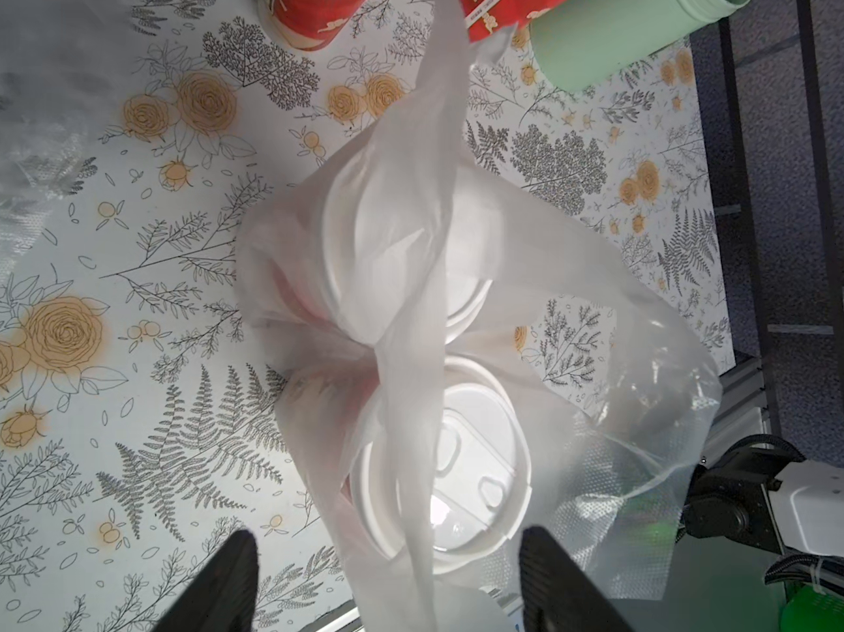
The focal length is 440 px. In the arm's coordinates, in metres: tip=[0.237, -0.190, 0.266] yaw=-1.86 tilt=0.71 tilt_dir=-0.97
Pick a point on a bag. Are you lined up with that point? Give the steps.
Bag: pixel (326, 294)
Going straight down, the gripper lands at: (217, 395)
Gap right in the picture ≈ 0.019 m
Gap up in the picture ≈ 0.058 m
Picture right, in the arm's axes = (cos(yaw), sin(yaw)) = (cos(-1.86), sin(-1.86)) = (-0.285, -0.958)
Picture up, in the arm's axes = (-sin(yaw), cos(yaw)) = (0.958, -0.285)
Move = gap right × picture right + gap up × picture up = 0.019 × (-0.285, -0.958) + 0.058 × (0.958, -0.285) = (0.050, -0.035) m
Target = tip + move = (0.237, -0.190) + (0.050, -0.035) = (0.287, -0.225) m
Length of the move = √(0.050² + (-0.035)²) = 0.061 m
Lined up (within 0.02 m)? 0.061 ≥ 0.02, so no
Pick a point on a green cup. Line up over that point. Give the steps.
Green cup: pixel (652, 0)
Going straight down, the gripper lands at: (217, 395)
Gap right in the picture ≈ 0.310 m
Gap up in the picture ≈ 0.295 m
Picture right, in the arm's axes = (cos(yaw), sin(yaw)) = (cos(-1.86), sin(-1.86)) = (-0.285, -0.958)
Picture up, in the arm's axes = (-sin(yaw), cos(yaw)) = (0.958, -0.285)
Move = gap right × picture right + gap up × picture up = 0.310 × (-0.285, -0.958) + 0.295 × (0.958, -0.285) = (0.194, -0.381) m
Target = tip + move = (0.237, -0.190) + (0.194, -0.381) = (0.431, -0.571) m
Length of the move = √(0.194² + (-0.381)²) = 0.428 m
Already lined up (within 0.02 m)? 0.428 ≥ 0.02, so no
